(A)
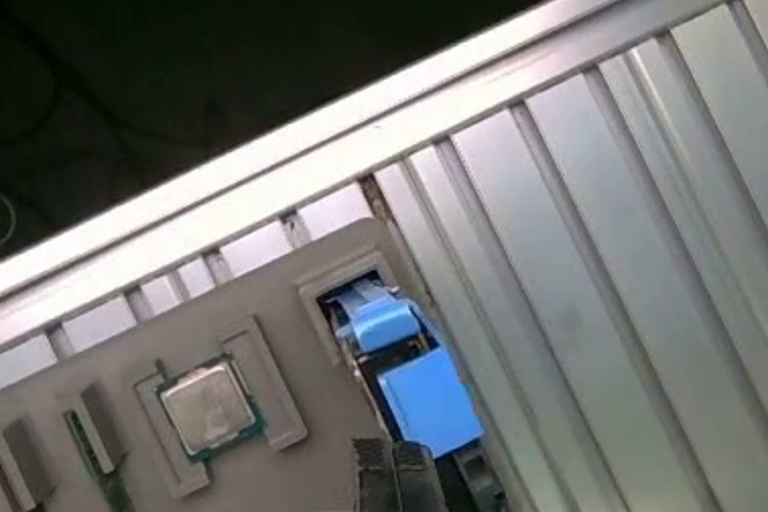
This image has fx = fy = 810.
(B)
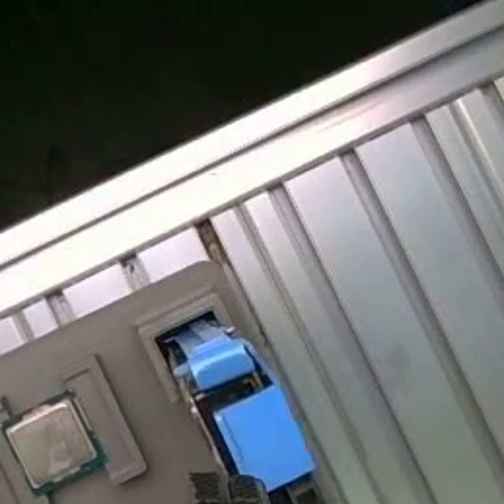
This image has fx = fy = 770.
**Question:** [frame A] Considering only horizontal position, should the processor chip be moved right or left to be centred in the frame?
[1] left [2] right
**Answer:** [2]

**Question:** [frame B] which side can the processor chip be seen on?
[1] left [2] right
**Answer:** [1]

